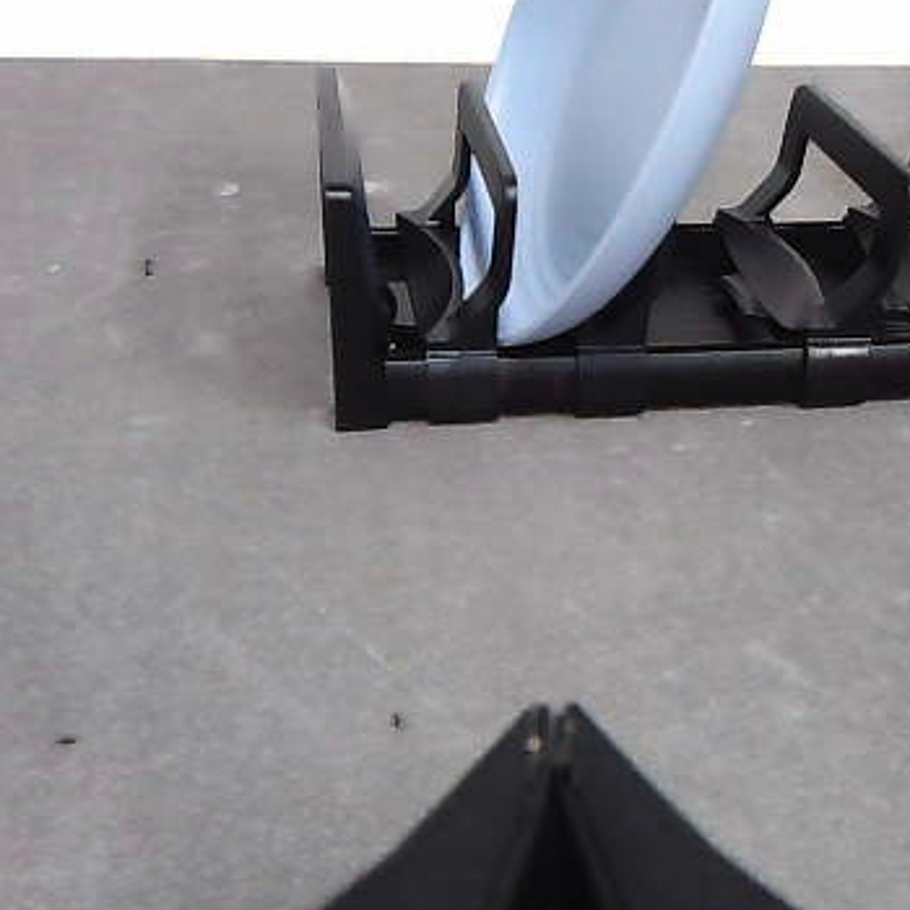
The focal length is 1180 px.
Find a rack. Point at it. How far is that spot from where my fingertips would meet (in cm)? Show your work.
Where the fingertips would meet: pixel (551, 744), depth ~ 13.3 cm
Rack: pixel (744, 295), depth ~ 44.4 cm
Ahead = object depth - fingertip depth = 44.4 - 13.3 = 31.1 cm
Right of the fingertips ~ 7.2 cm
Down from the fingertips ~ -10.6 cm
Distance = sqrt(ahead**2 + right**2 + down**2) = sqrt(31.1**2 + 7.2**2 + (-10.6)**2) = 33.6 cm
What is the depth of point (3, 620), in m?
0.293
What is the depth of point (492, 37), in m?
0.709
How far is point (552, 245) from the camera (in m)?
0.403
